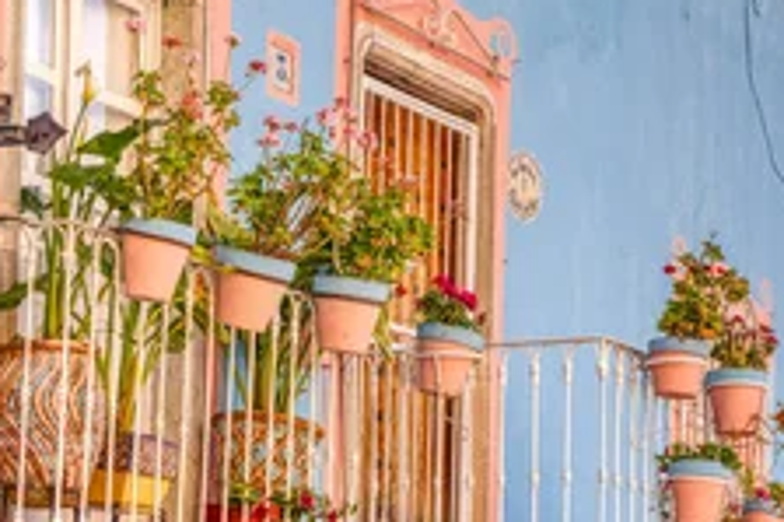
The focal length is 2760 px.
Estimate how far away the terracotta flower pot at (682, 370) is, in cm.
1139.8
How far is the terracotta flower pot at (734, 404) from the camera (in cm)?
1175.0
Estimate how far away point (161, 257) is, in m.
8.18
